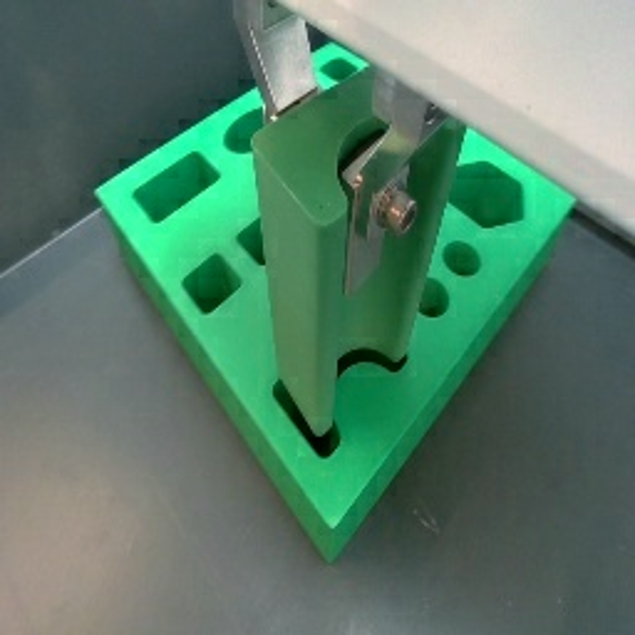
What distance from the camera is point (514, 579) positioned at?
0.191m

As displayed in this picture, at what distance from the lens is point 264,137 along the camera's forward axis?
11.7 centimetres

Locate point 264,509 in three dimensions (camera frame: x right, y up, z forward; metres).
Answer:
(-0.025, -0.078, 0.209)

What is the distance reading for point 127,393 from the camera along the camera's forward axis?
243 millimetres

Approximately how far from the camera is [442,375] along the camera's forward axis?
0.622 ft

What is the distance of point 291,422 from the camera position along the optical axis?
0.587 ft

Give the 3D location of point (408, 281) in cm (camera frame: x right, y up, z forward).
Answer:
(4.1, 1.1, 16.4)

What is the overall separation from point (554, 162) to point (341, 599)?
0.584ft

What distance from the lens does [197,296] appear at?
231 mm

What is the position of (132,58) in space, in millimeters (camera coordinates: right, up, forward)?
(-144, 158, 312)

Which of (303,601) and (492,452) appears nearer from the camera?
(303,601)

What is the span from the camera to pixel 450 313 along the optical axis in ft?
0.678

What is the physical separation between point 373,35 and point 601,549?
0.740 feet

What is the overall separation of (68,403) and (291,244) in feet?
0.650

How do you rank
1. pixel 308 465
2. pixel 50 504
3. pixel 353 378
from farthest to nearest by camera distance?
pixel 50 504 → pixel 353 378 → pixel 308 465

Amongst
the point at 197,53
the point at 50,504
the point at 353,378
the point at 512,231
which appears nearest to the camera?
the point at 353,378

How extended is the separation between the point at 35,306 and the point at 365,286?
24.8 cm

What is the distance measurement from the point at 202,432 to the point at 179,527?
41mm

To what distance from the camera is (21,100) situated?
0.273 meters

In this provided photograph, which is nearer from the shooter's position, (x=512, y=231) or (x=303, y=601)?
(x=303, y=601)

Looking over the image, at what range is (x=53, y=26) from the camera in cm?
27.2

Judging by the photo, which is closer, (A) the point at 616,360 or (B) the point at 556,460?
(B) the point at 556,460
